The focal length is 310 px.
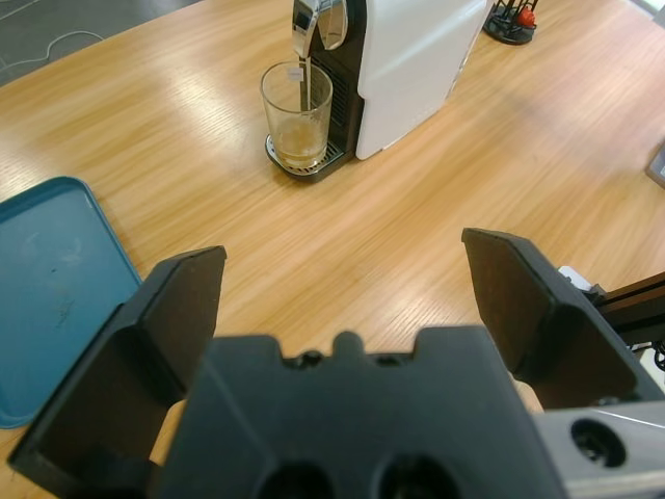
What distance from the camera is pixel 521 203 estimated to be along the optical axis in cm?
41.8

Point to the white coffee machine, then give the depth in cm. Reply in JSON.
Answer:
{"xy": [417, 52], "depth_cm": 31.3}

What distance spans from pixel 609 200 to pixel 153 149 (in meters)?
0.627

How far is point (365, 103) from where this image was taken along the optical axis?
328 mm

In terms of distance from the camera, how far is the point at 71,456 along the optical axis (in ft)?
0.183

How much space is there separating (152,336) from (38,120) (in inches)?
20.32

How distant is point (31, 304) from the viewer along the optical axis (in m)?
0.307

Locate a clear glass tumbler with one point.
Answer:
(298, 103)

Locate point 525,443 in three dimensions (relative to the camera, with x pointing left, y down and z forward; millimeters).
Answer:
(-25, 23, 41)

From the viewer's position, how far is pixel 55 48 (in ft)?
4.825

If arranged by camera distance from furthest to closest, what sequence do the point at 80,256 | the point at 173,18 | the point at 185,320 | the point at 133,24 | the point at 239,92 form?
the point at 133,24
the point at 173,18
the point at 239,92
the point at 80,256
the point at 185,320

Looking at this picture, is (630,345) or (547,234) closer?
(630,345)

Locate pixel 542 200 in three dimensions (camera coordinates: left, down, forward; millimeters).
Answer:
(-281, -96, 424)

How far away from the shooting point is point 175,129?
407 millimetres

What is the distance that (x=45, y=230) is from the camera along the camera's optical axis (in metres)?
0.335

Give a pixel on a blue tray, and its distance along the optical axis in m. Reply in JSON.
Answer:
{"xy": [52, 280], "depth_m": 0.318}

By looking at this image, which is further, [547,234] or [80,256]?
[547,234]

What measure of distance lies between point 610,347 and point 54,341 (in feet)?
1.348

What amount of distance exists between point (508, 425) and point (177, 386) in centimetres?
8.0

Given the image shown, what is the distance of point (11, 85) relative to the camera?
0.409 meters
